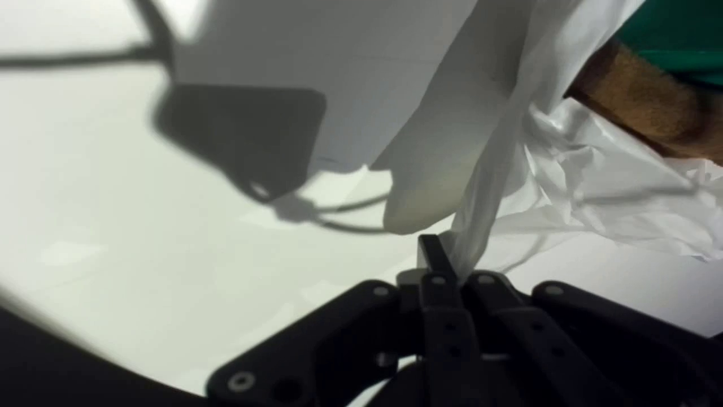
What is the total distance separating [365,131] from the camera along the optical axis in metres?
0.197

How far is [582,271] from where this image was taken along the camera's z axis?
1.148ft

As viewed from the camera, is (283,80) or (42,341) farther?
(42,341)

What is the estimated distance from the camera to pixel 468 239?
0.491 feet

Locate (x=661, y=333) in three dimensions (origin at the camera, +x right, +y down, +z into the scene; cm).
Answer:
(7.3, 3.1, 10.1)

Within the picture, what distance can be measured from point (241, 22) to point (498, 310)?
0.130 metres

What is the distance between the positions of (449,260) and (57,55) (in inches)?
5.95

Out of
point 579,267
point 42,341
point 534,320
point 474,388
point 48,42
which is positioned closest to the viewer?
point 474,388

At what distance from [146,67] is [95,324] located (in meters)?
0.154

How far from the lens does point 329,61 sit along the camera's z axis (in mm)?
170

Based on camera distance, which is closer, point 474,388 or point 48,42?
point 474,388

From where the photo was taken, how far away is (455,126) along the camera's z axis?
0.690ft

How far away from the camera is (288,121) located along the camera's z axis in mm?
182

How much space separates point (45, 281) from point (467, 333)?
20.6cm

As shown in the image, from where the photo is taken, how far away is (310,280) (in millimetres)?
256

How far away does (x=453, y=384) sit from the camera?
77 millimetres

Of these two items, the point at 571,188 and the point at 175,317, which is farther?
the point at 175,317

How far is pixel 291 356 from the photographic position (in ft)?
0.307

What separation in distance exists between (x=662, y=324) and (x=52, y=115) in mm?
206

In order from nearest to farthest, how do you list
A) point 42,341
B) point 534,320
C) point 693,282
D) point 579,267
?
point 534,320
point 42,341
point 579,267
point 693,282

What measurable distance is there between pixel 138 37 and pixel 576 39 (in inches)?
5.80

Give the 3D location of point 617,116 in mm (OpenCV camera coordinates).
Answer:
(100, -35, 163)

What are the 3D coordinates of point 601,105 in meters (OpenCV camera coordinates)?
(0.093, -0.039, 0.162)
